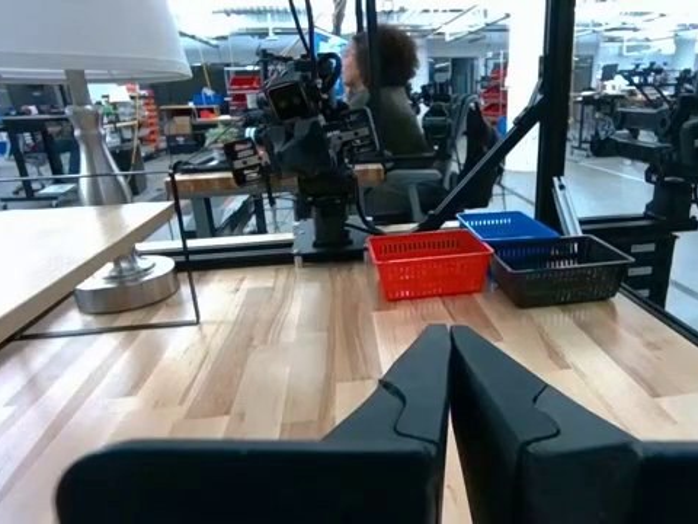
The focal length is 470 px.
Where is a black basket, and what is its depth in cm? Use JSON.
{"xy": [566, 270], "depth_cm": 55.7}
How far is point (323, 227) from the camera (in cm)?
75.6
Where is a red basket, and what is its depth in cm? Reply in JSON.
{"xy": [431, 264], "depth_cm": 59.4}
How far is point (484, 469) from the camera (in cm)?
7.4
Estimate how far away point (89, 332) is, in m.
0.55
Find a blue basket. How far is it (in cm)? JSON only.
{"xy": [505, 224], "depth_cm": 78.5}
